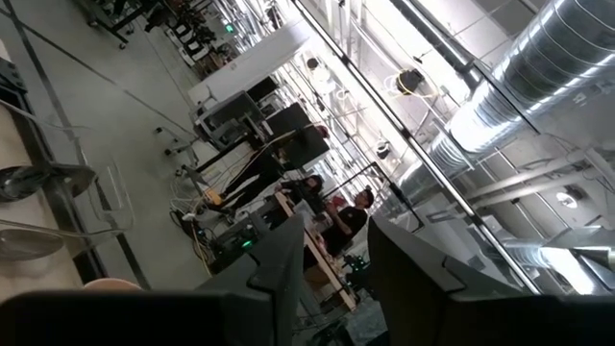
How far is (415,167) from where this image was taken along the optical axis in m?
5.122

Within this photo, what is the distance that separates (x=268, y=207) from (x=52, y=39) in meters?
2.544

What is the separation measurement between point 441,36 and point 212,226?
296.1 cm

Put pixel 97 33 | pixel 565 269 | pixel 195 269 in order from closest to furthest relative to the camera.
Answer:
pixel 195 269 < pixel 565 269 < pixel 97 33

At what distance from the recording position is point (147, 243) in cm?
222.0

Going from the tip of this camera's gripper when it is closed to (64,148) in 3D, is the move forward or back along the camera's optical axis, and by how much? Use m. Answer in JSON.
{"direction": "forward", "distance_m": 0.386}

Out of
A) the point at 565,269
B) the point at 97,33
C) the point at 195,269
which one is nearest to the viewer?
the point at 195,269

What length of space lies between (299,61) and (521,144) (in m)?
3.489

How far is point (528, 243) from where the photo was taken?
3526 millimetres

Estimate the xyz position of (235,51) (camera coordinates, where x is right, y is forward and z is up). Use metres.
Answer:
(-1.195, 5.218, 2.048)

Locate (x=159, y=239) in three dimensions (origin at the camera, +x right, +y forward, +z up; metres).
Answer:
(-1.134, 2.400, -0.504)

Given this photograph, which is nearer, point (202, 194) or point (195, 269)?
point (195, 269)

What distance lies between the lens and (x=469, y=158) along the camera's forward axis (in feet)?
11.815

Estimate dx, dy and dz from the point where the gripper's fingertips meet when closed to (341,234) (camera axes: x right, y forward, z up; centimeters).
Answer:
(37.5, 344.7, -65.9)

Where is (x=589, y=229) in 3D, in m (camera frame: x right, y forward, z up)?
(2.650, 2.924, -0.517)

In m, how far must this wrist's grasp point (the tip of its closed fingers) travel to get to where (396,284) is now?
0.032

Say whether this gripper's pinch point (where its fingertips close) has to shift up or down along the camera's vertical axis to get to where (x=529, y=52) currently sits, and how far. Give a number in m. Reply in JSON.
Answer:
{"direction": "up", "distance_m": 0.795}

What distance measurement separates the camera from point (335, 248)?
349.4cm

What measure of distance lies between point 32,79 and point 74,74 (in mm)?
634

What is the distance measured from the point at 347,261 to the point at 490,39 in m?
2.545

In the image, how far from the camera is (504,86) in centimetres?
235.1

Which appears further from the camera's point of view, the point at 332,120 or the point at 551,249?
the point at 332,120

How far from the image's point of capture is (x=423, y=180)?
5.209 m

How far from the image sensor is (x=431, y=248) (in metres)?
0.078

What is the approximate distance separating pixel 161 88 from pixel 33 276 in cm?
530.0

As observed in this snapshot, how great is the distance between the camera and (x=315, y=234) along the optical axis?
3169mm

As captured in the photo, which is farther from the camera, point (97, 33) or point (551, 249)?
point (97, 33)
